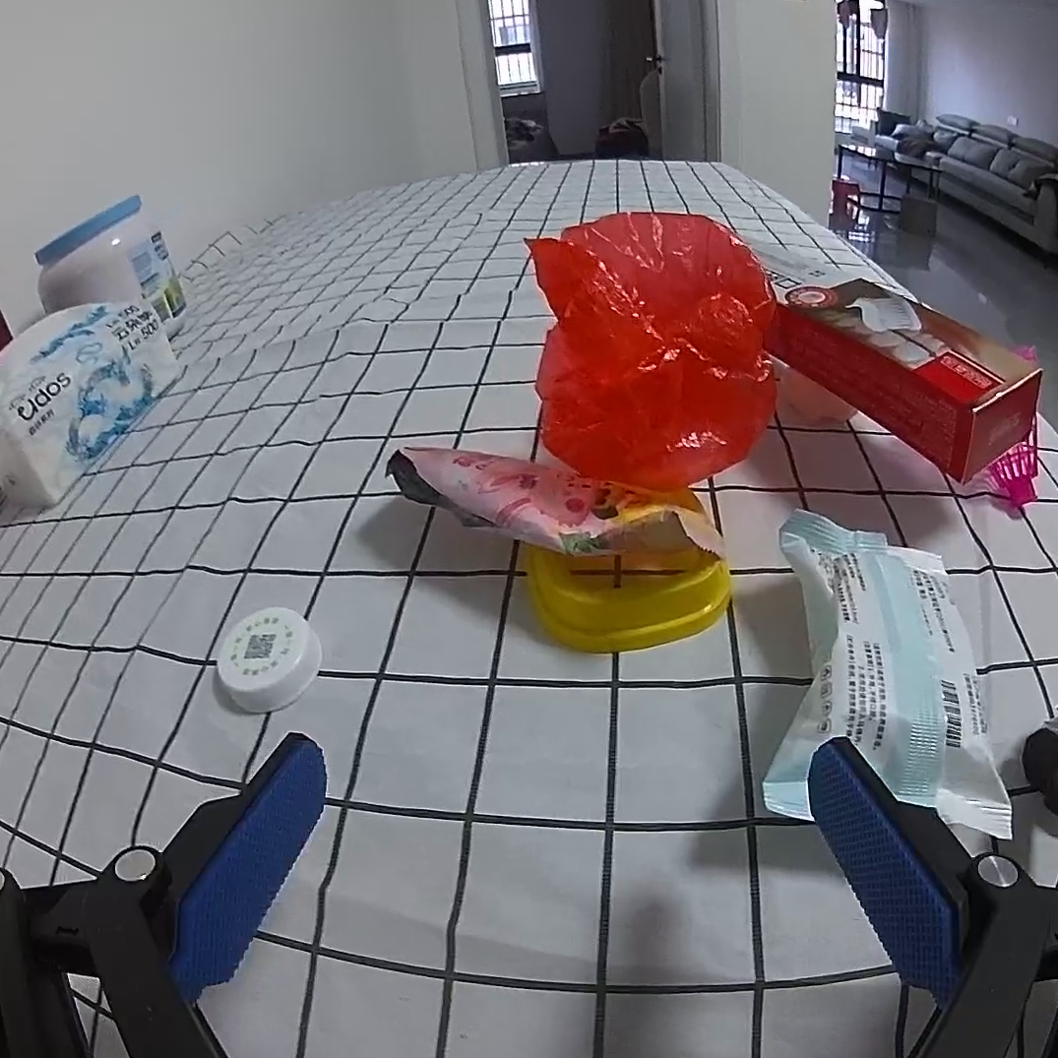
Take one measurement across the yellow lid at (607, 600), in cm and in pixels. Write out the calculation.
Physical size: about 6.7 cm
Endpoints: (528, 599), (727, 603)
Size in the image = sqrt((727 - 528)^2 + (603 - 599)^2) = 199 px
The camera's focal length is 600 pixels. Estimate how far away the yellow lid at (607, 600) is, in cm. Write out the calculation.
Depth = focal length * physical size / size in the image = 600 * 6.7 / 199 = 20.2 cm
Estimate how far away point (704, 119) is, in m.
1.760
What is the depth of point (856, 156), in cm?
394.9
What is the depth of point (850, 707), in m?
0.137
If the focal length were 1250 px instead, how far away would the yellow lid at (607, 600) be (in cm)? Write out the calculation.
Depth = focal length * physical size / size in the image = 1250 * 6.7 / 199 = 42.1 cm
